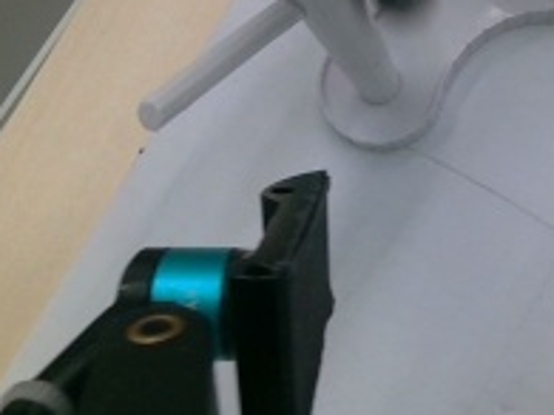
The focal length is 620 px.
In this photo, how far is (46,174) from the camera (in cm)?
35.9

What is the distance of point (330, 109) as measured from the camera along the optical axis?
28.6cm

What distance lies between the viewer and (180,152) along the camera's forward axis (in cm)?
32.3

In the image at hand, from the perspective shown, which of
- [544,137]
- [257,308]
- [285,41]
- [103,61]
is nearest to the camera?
[257,308]

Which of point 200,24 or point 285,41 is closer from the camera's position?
point 285,41

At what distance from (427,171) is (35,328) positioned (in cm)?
21.4

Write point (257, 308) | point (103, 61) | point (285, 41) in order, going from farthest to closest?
point (103, 61)
point (285, 41)
point (257, 308)

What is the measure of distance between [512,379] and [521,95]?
13.1cm

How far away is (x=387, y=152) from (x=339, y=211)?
0.037 meters

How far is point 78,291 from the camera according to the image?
1.099 feet

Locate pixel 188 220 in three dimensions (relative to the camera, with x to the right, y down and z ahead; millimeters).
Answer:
(-42, 6, 319)

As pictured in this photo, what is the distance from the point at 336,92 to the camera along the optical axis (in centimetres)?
28.5

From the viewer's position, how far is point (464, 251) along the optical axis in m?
0.276

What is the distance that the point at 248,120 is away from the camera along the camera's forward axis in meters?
0.313

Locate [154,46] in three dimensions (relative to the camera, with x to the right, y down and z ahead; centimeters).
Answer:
(-6.3, -8.6, 34.3)

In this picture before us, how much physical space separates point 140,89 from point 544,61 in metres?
0.207

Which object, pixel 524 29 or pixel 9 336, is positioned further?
pixel 9 336

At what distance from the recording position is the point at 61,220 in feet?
1.145

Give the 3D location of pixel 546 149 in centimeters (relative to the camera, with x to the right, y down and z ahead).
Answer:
(12.4, -2.7, 26.7)

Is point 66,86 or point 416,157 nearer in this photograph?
point 416,157

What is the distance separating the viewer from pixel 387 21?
0.281m

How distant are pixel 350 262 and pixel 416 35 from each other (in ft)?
0.362

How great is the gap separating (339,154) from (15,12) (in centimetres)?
103.8
